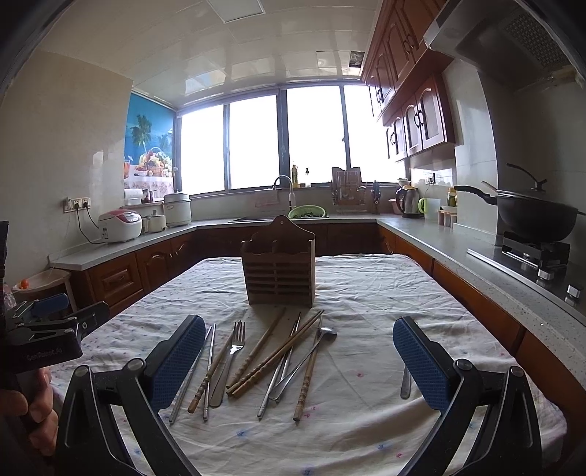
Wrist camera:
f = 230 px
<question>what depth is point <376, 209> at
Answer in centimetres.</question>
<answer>186.4 centimetres</answer>
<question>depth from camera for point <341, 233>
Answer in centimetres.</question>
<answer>160.1 centimetres</answer>
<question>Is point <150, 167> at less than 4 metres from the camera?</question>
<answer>Yes</answer>
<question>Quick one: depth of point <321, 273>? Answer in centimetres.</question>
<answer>64.8 centimetres</answer>
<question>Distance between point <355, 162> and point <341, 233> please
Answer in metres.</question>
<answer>1.029 metres</answer>
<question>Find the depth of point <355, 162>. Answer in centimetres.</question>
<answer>217.3 centimetres</answer>
